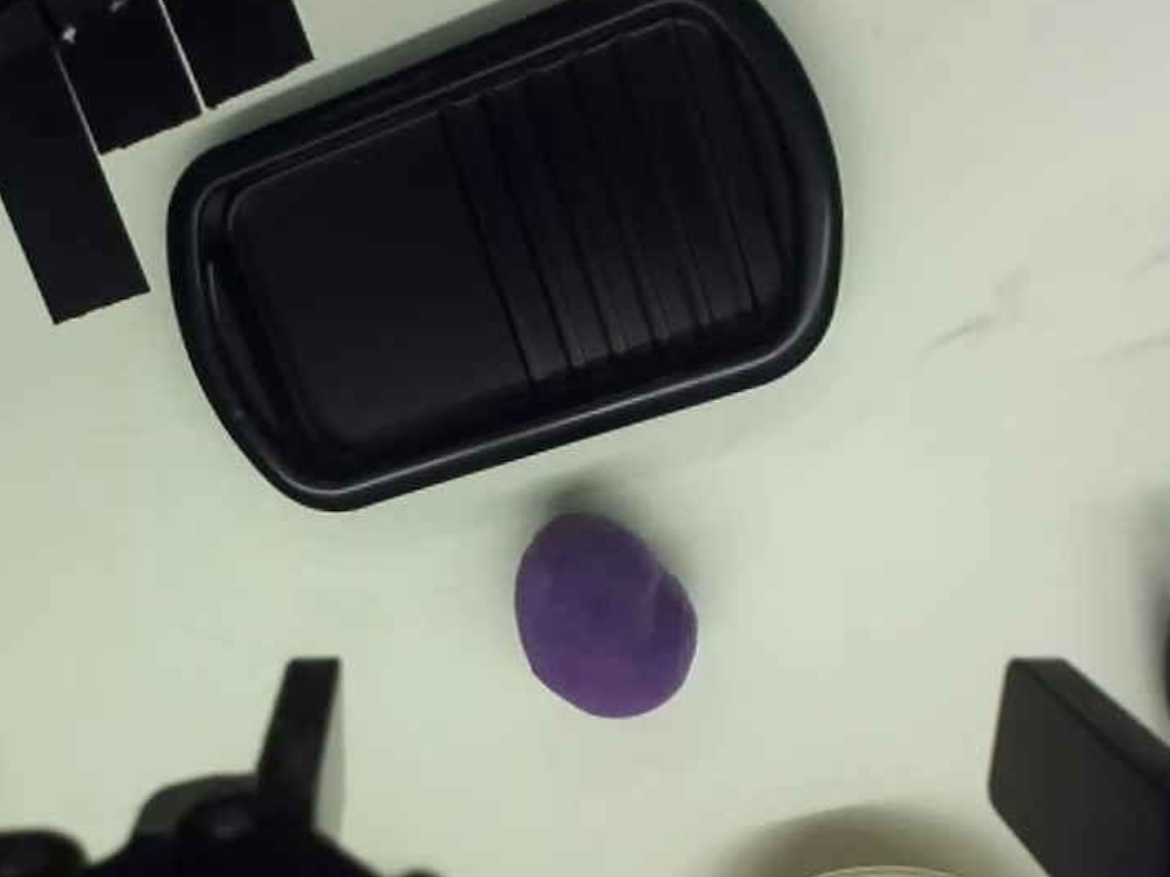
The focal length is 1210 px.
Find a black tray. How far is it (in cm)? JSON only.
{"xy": [503, 234], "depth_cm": 48.0}
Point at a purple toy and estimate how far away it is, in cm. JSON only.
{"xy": [608, 619], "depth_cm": 47.0}
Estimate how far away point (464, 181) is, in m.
0.48
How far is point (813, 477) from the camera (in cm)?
48.9
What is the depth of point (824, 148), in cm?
43.2
